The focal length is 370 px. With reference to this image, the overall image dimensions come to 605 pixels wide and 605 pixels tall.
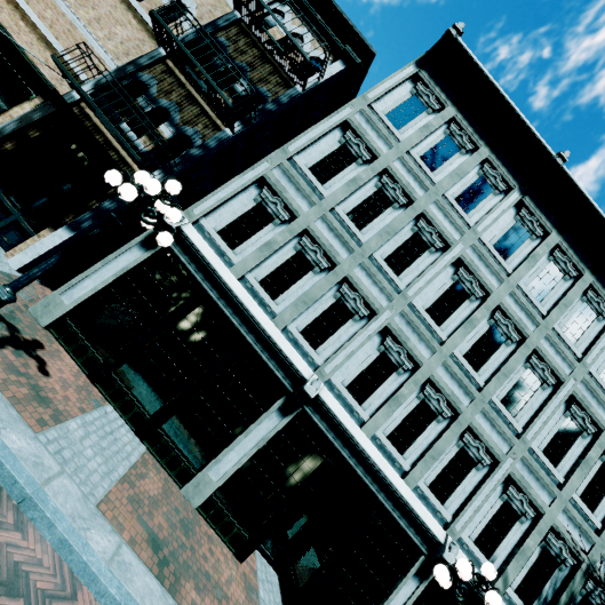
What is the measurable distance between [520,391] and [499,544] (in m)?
3.87

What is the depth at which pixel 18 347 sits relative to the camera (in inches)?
265

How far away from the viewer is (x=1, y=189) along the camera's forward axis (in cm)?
947

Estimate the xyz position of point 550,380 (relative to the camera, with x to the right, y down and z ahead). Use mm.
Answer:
(7049, 2175, 10078)

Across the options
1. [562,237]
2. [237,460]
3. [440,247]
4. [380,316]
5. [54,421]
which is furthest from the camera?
[562,237]

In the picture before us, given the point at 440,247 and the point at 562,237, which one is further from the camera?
the point at 562,237

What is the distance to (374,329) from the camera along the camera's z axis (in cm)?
934

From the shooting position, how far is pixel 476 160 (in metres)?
10.5

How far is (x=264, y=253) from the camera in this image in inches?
358

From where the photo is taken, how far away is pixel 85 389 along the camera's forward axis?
783 cm

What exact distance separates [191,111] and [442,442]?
36.9ft

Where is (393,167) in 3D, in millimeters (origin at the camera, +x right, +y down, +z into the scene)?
(2618, -3844, 9994)

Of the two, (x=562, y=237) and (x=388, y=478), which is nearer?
(x=388, y=478)

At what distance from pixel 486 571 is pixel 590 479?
245 inches

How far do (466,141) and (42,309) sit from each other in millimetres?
11904

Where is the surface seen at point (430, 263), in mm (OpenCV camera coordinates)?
(3633, -1119, 10033)

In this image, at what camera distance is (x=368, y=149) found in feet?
33.1

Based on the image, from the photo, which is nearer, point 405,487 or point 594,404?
point 405,487

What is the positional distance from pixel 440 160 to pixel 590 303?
638cm

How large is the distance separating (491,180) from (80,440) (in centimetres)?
1189

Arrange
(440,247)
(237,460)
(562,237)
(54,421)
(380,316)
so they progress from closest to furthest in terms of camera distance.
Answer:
(54,421), (237,460), (380,316), (440,247), (562,237)

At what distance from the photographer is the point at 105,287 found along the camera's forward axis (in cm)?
856

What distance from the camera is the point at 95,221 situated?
9.47 metres
